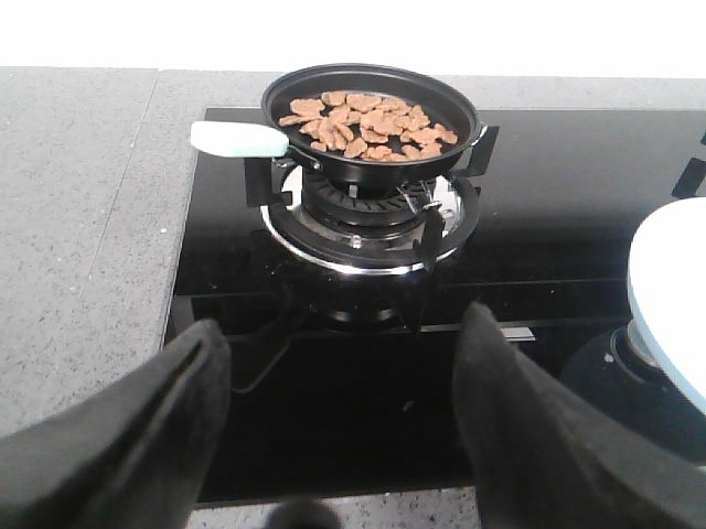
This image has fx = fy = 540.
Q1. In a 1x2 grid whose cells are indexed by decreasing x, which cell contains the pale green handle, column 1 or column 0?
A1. column 1

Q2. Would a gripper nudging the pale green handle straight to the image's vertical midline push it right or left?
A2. right

